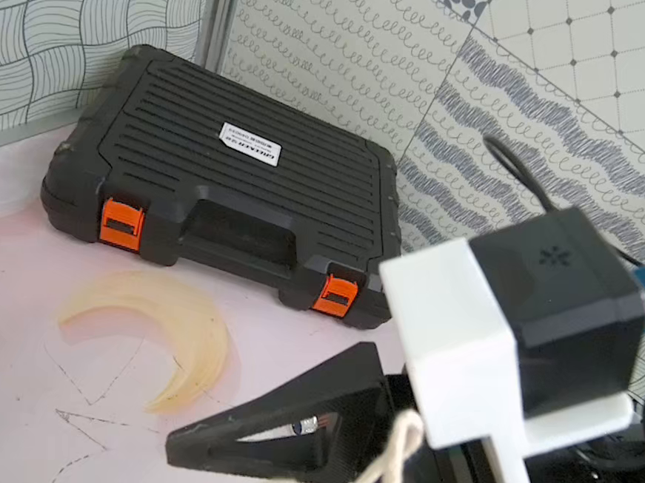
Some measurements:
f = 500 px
What's the camera depth reading for the black ribbed hard case?
22 inches
Please tell me the depth of the tan crescent as seen from the camera.
19 inches
Determine whether the black ribbed hard case is narrower than 20 inches. Write 1 for yes and 0 for no.
1
How far off is the black ribbed hard case at [246, 176] from the tan crescent at [175, 335]?
7 inches
